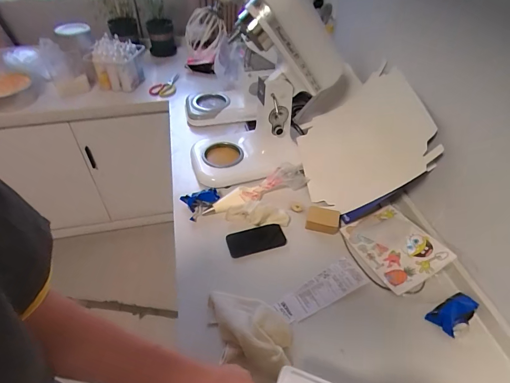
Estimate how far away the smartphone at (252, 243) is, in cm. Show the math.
Opposite edges: (227, 248), (284, 233)
True size parallel to the image plane ≈ 15.3 cm
Size in pixels = sqrt((284 - 227)^2 + (248 - 233)^2) = 59 px
Focal length ≈ 330 px
Distance from the camera = focal length * true size / size in pixels = 330 * 15.3 / 59 = 85.6 cm
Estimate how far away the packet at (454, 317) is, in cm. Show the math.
Opposite edges: (469, 296), (439, 327)
True size parallel to the image plane ≈ 9.2 cm
Size in pixels = sqrt((469 - 439)^2 + (327 - 296)^2) = 43 px
Distance from the camera = focal length * true size / size in pixels = 330 * 9.2 / 43 = 70.6 cm
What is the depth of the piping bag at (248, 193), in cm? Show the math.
Opposite edges: (201, 213), (308, 179)
True size parallel to the image plane ≈ 32.5 cm
Size in pixels = sqrt((308 - 201)^2 + (213 - 179)^2) = 112 px
Distance from the camera = focal length * true size / size in pixels = 330 * 32.5 / 112 = 95.8 cm
